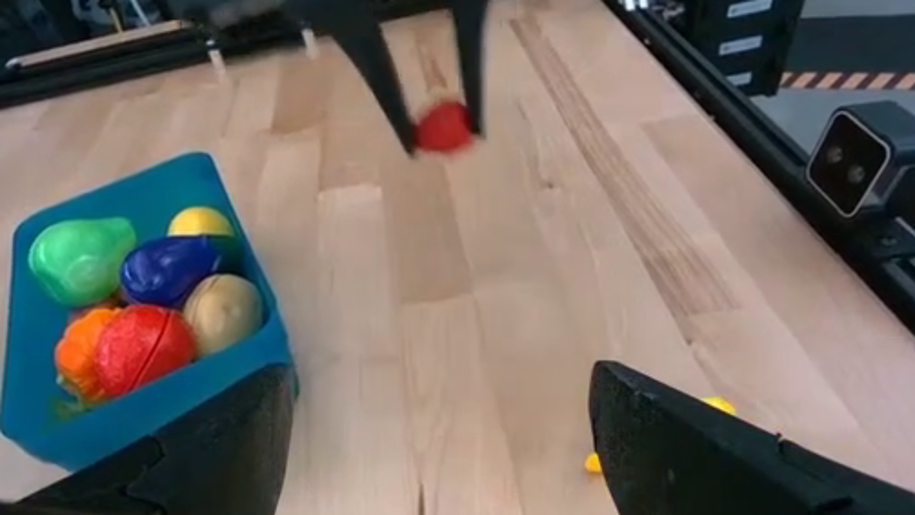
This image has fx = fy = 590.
If a scanner bar swept this photo starting at its right side, which would it pass over later, the raspberry at (442, 128) or the tupperware at (153, 397)? The tupperware
Which way should a wrist camera swing, right or left, to re-center its view from the raspberry at (442, 128) to the tupperware at (153, 397)? Left
If a scanner read this picture from top to bottom, which of the tupperware at (153, 397) or the raspberry at (442, 128) would get scanned first? The raspberry
